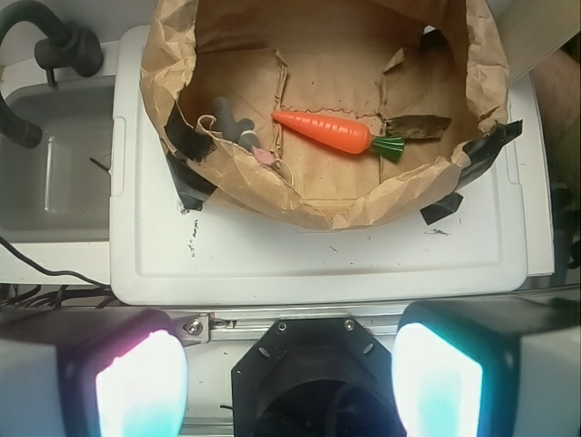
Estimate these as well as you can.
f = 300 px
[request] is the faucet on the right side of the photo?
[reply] no, the faucet is on the left side, over the grey sink.
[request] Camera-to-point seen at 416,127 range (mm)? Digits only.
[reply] 275
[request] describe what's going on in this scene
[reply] an open brown paper bag held with black tape sits on a white plastic surface, with an orange carrot and a small grey toy-like thing inside it. there's a grey sink with a dark faucet on the left. the gripper's two glowing fingers show at the bottom of the view.
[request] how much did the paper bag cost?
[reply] i can't tell what the bag cost from a photo.
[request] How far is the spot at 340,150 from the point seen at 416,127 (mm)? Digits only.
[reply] 74
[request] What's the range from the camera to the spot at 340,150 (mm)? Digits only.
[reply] 285
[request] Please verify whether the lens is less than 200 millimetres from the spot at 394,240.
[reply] no
